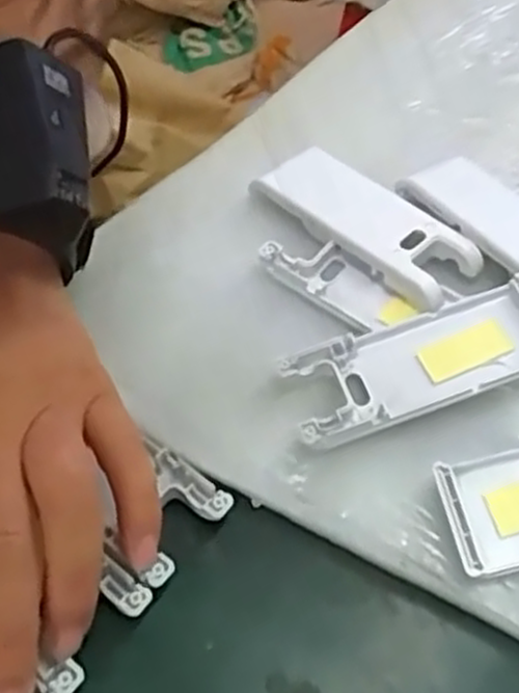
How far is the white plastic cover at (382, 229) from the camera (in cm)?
34.6
